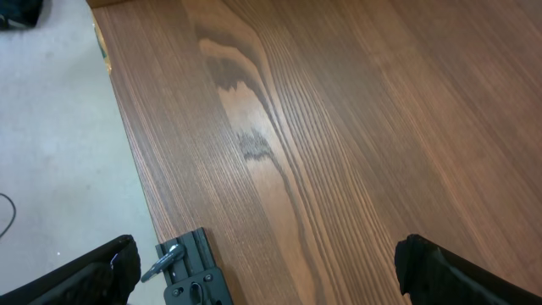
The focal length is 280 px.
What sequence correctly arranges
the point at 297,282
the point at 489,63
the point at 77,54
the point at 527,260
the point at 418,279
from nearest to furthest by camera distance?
the point at 418,279, the point at 297,282, the point at 527,260, the point at 77,54, the point at 489,63

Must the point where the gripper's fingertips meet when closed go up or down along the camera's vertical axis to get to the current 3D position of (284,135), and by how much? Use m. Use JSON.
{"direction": "up", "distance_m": 0.061}

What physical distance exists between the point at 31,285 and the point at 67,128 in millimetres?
442

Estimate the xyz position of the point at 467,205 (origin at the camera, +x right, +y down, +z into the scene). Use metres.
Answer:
(0.297, 0.079, 0.415)

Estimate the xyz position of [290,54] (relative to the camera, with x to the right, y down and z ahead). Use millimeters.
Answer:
(30, -168, 466)

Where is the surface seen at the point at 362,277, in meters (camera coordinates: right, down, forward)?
(0.121, 0.167, 0.367)

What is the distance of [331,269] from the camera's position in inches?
14.43

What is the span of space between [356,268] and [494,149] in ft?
1.03

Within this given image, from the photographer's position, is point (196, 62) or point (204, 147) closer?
point (204, 147)

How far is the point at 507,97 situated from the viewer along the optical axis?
1.604 feet

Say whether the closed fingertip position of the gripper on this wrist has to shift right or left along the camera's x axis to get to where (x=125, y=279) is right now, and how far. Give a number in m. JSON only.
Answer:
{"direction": "left", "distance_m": 0.046}

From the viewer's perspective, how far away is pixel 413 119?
17.81 inches

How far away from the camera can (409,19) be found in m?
0.52

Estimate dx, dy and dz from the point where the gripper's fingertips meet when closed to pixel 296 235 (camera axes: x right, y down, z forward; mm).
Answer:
(34, 78, 281)

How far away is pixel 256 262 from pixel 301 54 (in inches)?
13.28

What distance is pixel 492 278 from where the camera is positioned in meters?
0.06

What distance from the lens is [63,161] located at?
39.9 cm

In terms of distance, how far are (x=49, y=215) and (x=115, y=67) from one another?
0.23 m

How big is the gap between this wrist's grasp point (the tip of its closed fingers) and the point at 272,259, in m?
0.29

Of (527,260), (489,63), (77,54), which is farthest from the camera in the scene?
(489,63)

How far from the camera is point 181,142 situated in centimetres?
39.9

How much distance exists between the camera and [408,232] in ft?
1.29

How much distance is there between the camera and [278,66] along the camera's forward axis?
1.498ft

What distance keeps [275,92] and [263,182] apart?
0.483ft

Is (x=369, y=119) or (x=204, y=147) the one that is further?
(x=369, y=119)

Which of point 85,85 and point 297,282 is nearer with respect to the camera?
point 297,282

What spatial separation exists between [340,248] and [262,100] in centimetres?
24.7
